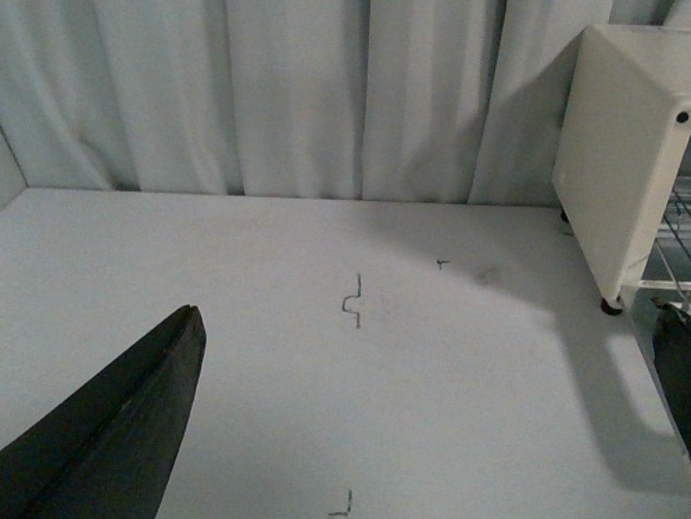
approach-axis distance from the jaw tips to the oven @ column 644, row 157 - 0.269 m
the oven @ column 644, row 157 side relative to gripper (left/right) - right
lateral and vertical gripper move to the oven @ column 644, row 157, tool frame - right 0.185 m, then down 0.101 m
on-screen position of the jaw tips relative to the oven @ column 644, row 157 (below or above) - below
